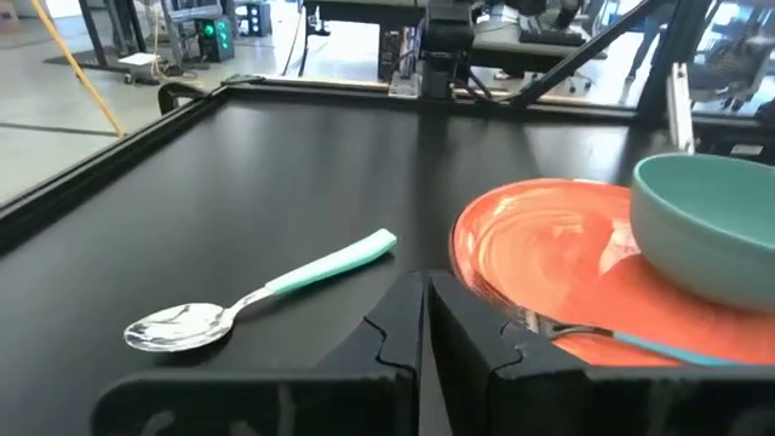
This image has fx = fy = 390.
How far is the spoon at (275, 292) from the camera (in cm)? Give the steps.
True size ~ 18.0 cm
Edges: (132, 346), (385, 252)
Apparent size = sqrt((385 - 132)**2 + (346 - 252)**2) = 270 px
Depth = focal length * true size / apparent size = 390 * 18.0 / 270 = 26.0 cm
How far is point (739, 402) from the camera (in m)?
0.036
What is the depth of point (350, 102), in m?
0.672
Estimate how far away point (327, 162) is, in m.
0.470
